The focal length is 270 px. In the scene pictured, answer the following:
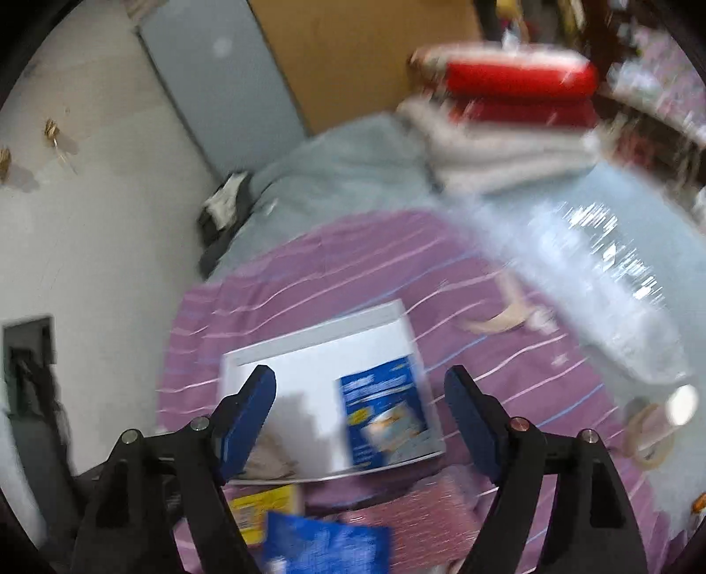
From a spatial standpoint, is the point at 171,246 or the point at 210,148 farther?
the point at 210,148

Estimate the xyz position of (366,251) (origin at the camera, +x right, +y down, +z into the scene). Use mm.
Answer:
(10, -73, 433)

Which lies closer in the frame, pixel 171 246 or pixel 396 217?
pixel 396 217

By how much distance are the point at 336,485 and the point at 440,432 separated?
127 mm

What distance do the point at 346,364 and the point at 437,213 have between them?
12.75 inches

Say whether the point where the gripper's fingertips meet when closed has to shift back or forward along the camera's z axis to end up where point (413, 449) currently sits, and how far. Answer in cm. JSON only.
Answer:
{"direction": "forward", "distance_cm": 11.8}

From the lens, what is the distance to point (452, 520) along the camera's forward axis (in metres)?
0.15

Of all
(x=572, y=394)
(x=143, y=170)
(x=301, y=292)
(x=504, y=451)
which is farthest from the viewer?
(x=143, y=170)

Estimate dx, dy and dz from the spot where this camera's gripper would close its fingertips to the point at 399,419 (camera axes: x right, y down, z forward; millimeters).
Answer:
(42, 99, 144)

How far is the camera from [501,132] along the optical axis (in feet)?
1.65

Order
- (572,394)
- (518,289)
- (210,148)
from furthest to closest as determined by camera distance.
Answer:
1. (210,148)
2. (518,289)
3. (572,394)

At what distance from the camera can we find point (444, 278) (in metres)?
0.35

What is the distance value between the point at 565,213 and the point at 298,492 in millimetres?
693

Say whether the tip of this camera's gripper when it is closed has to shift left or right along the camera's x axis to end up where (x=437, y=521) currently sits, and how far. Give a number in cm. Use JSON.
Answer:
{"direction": "right", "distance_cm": 6.0}

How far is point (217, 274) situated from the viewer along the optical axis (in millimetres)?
580

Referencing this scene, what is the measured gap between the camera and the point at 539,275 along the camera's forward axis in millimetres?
341

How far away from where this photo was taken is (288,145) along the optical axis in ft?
2.97

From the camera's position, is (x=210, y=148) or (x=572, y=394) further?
(x=210, y=148)

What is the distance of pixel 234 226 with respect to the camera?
749 mm

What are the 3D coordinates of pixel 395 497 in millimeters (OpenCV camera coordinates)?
(36, 205, 218)

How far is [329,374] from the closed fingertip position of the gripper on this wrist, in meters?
0.22

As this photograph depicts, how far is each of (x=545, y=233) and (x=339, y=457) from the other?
0.52m

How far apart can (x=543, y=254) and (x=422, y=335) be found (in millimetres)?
272

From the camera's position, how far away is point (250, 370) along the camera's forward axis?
14.62 inches

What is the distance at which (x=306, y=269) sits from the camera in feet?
1.45

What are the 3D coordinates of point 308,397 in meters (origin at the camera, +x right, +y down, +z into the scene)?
(-0.066, 0.129, 0.326)

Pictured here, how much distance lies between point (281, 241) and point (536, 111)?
2.294 ft
